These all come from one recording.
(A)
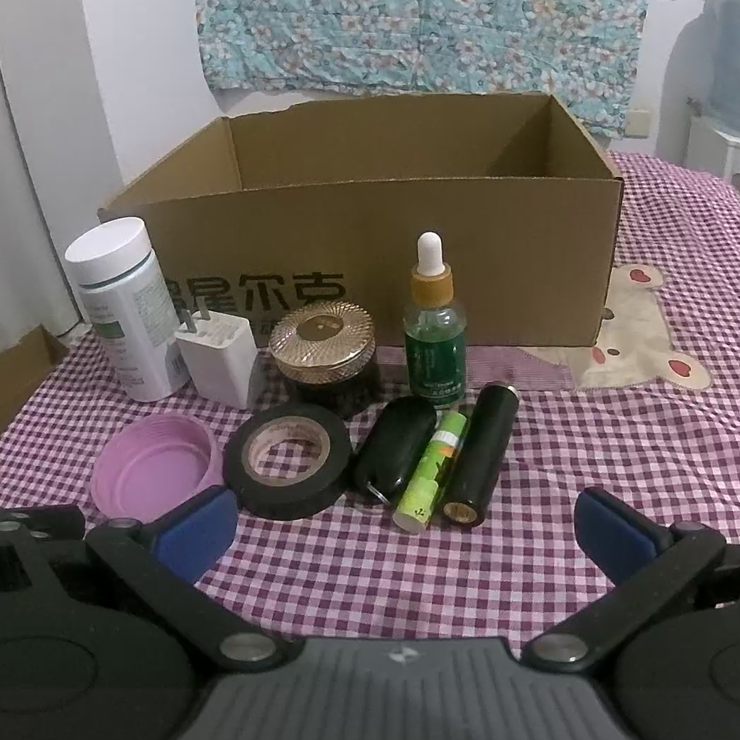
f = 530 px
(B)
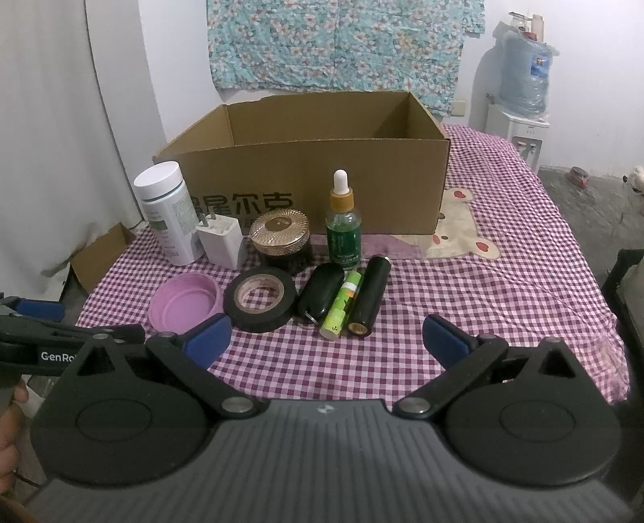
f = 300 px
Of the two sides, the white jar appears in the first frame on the left.
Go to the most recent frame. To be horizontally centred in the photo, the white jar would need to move right.
